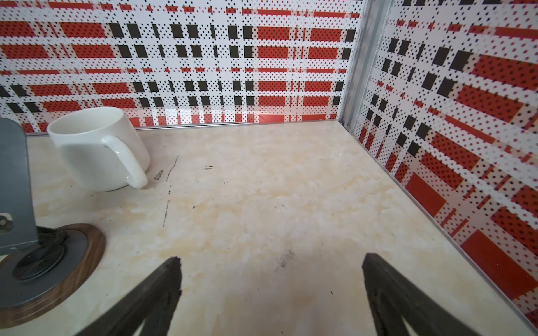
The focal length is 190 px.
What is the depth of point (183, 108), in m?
0.468
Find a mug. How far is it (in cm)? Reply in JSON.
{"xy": [96, 139], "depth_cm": 22.9}
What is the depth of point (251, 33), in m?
0.392
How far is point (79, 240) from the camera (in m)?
0.205
